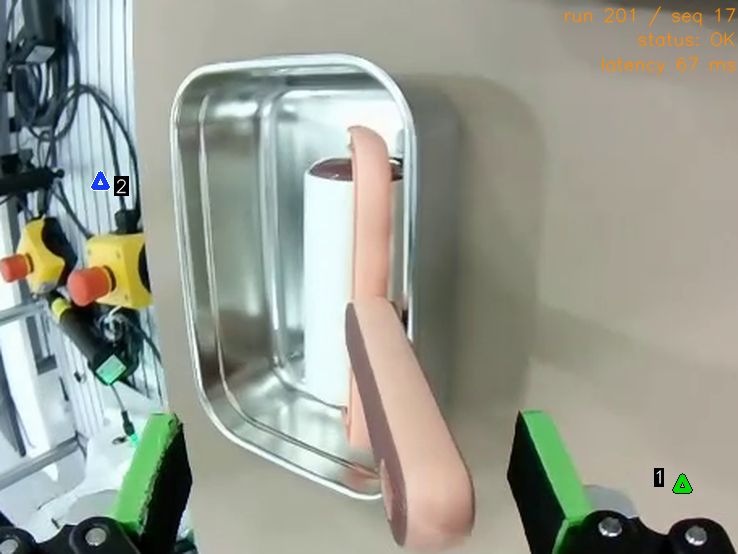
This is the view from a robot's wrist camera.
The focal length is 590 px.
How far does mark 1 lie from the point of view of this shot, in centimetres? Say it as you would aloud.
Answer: Twenty-two centimetres.
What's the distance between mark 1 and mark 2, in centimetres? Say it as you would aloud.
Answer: Sixty-seven centimetres.
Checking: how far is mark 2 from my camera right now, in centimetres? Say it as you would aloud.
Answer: Sixty-six centimetres.
